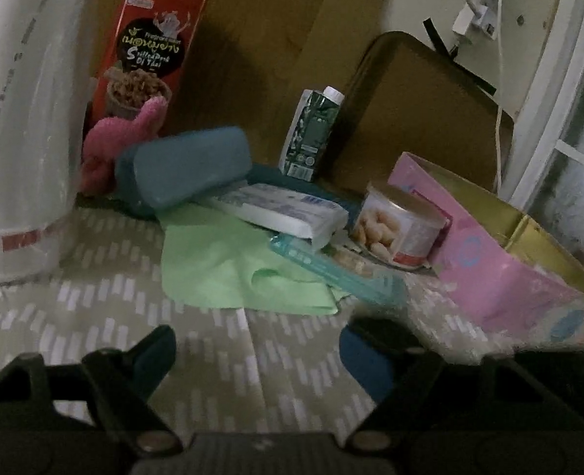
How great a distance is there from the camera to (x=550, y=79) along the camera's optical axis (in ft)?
1.835

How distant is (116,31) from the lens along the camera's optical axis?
0.283 metres

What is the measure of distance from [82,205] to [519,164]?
0.766 metres

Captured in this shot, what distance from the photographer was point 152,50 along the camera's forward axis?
11.97 inches

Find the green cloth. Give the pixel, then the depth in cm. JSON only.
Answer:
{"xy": [240, 268], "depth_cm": 22.5}

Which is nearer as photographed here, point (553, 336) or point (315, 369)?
point (315, 369)

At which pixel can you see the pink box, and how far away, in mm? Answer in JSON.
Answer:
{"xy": [513, 263], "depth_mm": 260}

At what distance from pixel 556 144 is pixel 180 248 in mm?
750

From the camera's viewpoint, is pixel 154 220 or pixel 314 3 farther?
pixel 314 3

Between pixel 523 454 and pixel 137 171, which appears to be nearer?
pixel 523 454

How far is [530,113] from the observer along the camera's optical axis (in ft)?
1.984

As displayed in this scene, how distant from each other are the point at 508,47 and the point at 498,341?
0.592 meters

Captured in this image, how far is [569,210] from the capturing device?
22.05 inches

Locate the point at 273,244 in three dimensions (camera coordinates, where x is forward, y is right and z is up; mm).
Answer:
(255, -13, -5)

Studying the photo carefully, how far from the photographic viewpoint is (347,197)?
47.1 cm

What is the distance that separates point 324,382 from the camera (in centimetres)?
17.0

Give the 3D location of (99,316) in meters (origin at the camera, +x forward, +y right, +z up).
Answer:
(0.149, -0.089, -0.037)

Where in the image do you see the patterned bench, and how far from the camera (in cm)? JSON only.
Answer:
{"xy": [10, 327], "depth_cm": 11.9}

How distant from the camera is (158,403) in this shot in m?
0.125

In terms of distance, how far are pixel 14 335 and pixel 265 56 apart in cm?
43.6
